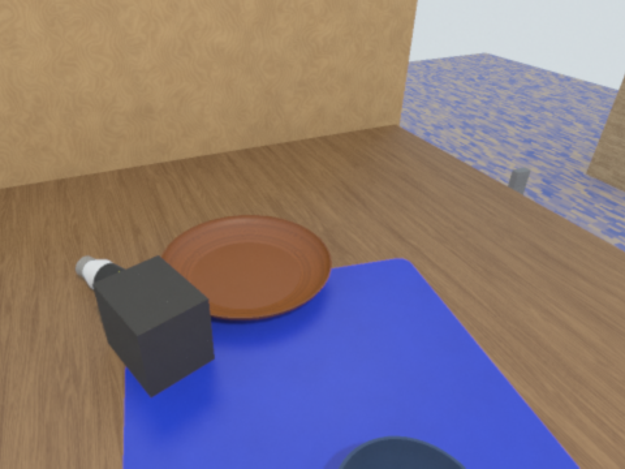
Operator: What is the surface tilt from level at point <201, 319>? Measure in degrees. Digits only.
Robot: 90
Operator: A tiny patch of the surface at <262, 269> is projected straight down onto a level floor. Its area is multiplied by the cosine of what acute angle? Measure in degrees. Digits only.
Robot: 0
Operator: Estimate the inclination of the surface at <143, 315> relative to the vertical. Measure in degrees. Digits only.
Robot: 90
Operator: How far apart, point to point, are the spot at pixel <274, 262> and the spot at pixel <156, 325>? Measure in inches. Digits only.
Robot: 10.5
